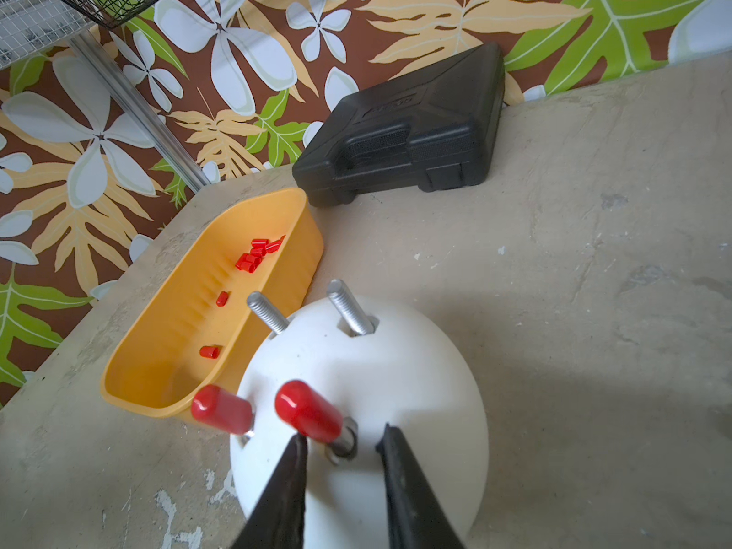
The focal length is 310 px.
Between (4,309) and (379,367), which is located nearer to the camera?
(379,367)

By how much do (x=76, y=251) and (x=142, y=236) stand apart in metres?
0.125

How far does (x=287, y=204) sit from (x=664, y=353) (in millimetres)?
333

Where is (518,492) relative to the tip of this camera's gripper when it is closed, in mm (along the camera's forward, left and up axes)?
(70, -84, -54)

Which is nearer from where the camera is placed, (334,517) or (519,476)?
(334,517)

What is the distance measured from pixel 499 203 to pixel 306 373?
0.251m

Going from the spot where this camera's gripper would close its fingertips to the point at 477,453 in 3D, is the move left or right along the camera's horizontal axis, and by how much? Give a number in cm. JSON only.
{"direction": "right", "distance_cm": 4.4}

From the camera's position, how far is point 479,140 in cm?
28.9

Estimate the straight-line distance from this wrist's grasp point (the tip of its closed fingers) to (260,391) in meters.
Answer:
0.047

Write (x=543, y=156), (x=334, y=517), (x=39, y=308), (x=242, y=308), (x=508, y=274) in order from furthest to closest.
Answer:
(x=39, y=308), (x=242, y=308), (x=543, y=156), (x=508, y=274), (x=334, y=517)

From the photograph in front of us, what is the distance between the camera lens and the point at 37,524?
276mm

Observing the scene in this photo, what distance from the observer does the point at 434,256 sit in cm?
28.7

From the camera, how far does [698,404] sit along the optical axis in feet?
0.530

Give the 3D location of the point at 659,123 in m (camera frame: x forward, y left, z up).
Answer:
(0.281, -0.248, 0.120)

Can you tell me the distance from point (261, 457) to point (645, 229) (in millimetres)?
272

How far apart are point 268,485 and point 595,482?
0.165m

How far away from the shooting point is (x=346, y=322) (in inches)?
5.03

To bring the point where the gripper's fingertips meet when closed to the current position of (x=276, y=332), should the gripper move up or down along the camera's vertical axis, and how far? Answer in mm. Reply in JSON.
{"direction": "up", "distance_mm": 26}

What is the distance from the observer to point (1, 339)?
0.482 metres

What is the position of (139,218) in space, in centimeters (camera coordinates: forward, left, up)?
(66.7, 52.2, 11.9)

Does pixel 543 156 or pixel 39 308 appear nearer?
pixel 543 156

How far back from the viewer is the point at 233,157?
685mm

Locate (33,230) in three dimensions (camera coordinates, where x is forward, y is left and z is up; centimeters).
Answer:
(51.5, 60.9, 7.4)

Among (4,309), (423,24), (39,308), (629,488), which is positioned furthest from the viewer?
(39,308)

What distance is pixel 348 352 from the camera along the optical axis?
11.7cm

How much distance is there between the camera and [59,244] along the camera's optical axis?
54.7 cm

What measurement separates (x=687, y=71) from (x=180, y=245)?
71.2 centimetres
